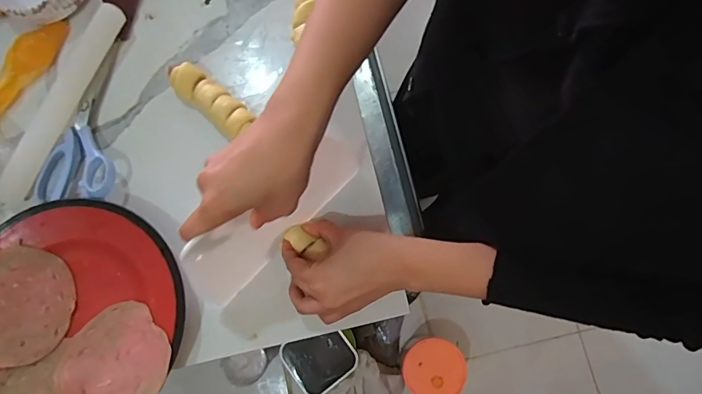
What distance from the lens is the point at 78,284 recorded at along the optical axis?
0.425 m

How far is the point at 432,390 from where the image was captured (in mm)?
1063

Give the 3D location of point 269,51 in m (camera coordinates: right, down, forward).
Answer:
(-0.089, -0.159, 0.485)

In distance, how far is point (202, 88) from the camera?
44.8 centimetres

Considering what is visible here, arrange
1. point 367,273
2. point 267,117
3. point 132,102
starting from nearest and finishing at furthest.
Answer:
point 267,117, point 367,273, point 132,102

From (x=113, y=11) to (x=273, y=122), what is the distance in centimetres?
29.6

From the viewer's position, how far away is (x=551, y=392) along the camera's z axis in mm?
1218

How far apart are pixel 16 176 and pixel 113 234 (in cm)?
12.2

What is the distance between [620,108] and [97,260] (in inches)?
17.54

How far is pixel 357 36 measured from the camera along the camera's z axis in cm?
31.2

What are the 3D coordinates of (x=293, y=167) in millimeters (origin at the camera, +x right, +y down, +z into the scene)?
(-40, -20, 305)

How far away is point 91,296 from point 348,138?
29.6cm

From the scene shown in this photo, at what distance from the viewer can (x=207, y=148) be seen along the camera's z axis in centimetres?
48.6

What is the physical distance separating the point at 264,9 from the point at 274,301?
31.9cm

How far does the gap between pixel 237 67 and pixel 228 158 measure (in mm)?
211

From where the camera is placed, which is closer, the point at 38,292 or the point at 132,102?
the point at 38,292

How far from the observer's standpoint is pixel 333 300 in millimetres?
376

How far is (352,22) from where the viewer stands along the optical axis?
311 millimetres

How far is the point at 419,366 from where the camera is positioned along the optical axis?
108.5 cm

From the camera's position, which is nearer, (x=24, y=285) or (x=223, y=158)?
(x=223, y=158)

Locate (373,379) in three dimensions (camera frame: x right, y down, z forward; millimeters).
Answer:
(54, 442, 1062)

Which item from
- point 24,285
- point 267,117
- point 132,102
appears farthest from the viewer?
point 132,102

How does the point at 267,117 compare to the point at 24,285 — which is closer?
the point at 267,117
